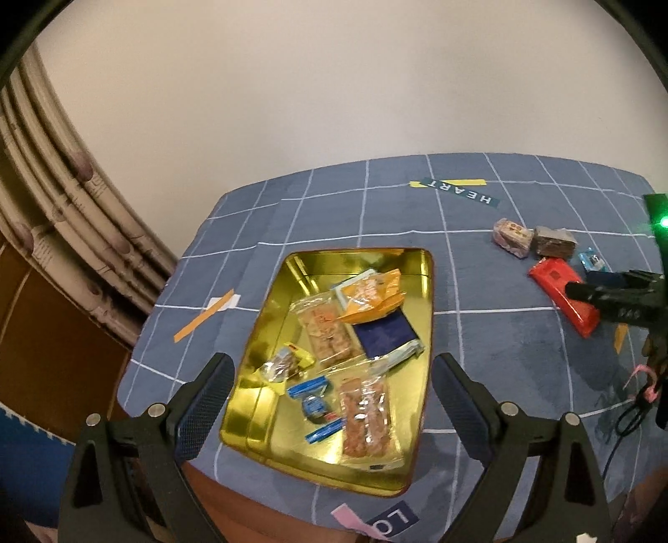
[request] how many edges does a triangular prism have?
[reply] nine edges
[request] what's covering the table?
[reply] it's covered with a blue-grey cloth that has a white grid pattern.
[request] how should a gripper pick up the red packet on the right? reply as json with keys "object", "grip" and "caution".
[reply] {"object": "red packet", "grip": "close gently across its narrower width", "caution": "don't squeeze hard, the contents could get crushed"}
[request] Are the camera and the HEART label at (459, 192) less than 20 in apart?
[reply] yep
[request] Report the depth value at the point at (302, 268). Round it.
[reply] about 13 in
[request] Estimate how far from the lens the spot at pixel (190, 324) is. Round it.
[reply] about 15 in
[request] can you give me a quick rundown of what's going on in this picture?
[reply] a gold tray holding several wrapped snacks sits on a cloth-covered table, with a few more packets off to the right. dark gripper jaws reach in from the bottom, and another black device with a green light is at the right edge. there are bits of coloured tape and printed labels on the cloth, and a patterned curtain hangs on the left.
